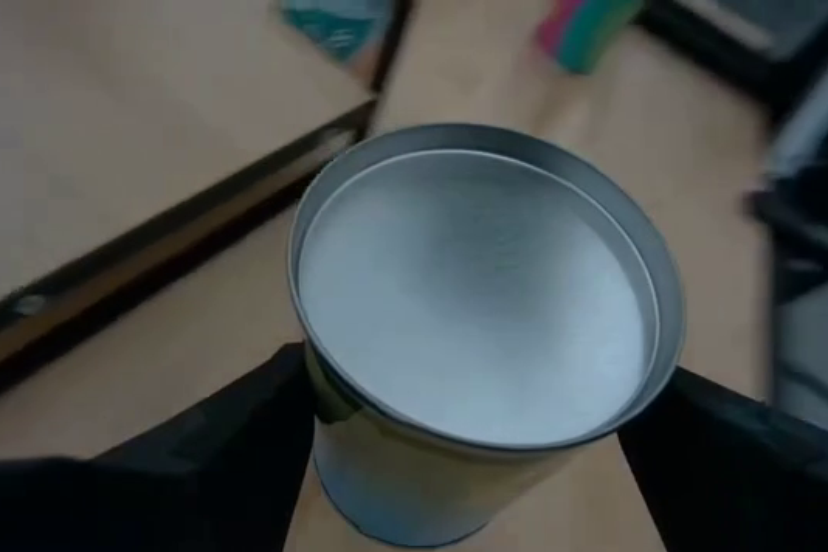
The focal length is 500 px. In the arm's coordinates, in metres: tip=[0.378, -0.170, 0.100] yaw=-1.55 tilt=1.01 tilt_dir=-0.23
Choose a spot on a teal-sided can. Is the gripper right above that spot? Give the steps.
Teal-sided can: at (487, 289)
Spot straight below the gripper: (470, 371)
Gap right in the picture: about -0.010 m (measured parallel to the ground, though from here the point appears right of the landing spot)
Gap up in the picture: about 0.002 m
Picture right, in the arm's axes = (cos(yaw), sin(yaw)) = (cos(-1.55), sin(-1.55)) = (0.021, -1.000)
Picture up, in the arm's axes = (-sin(yaw), cos(yaw)) = (1.000, 0.021)
Move = gap right * picture right + gap up * picture up = -0.010 * (0.021, -1.000) + 0.002 * (1.000, 0.021) = (0.002, 0.010) m
Target = tip + move = (0.378, -0.170) + (0.002, 0.010) = (0.380, -0.160) m
Distance to move = sqrt(0.002^2 + 0.010^2) = 0.010 m
Lined up (within 0.02 m)? 0.010 < 0.02, so yes
